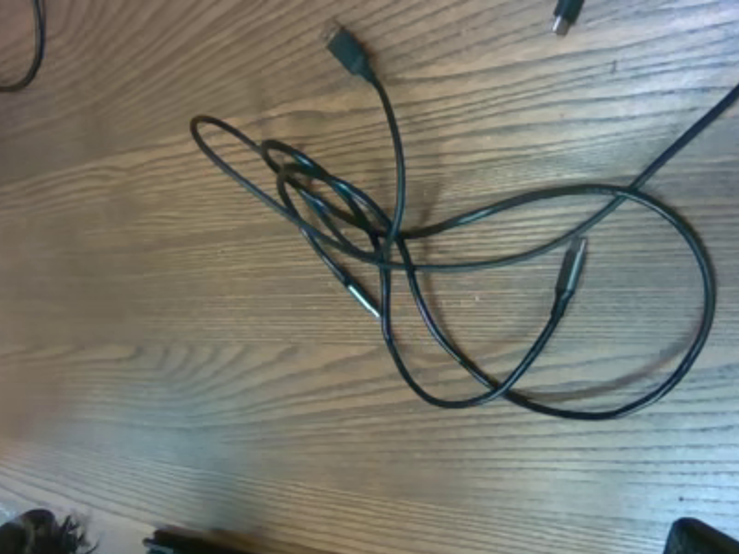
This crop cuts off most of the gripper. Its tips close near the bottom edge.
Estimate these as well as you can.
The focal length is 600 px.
Up or down in the image to point at the small plug @ (345, 46)?
Answer: Up.
Is the small plug @ (345, 46) found on the right side of the jaws from the camera's view?
Answer: Nope.
How far must the jaws travel forward to reach the level of the small plug @ (345, 46)?
Answer: Around 30.1 cm.
